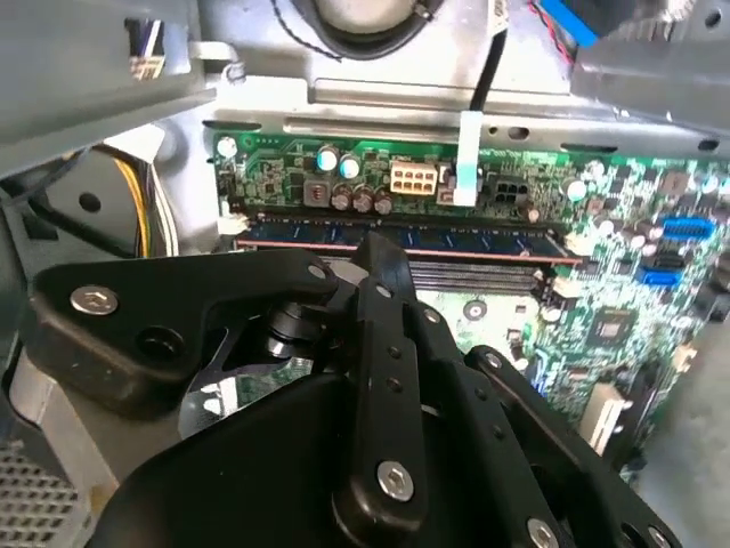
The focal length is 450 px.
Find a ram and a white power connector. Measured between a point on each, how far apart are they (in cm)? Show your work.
Ram: at (479, 240), depth: about 18.5 cm
White power connector: at (411, 176), depth: about 18.5 cm
Difference in the image plane: about 3.8 cm
Depth difference = 18.5 - 18.5 = 0.0 cm
Distance = sqrt(difference in the image plane^2 + depth difference^2) = sqrt(3.8^2 + 0.0^2) = 3.8 cm
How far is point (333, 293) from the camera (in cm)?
11.1
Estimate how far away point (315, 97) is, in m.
0.193
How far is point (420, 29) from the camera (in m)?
0.174
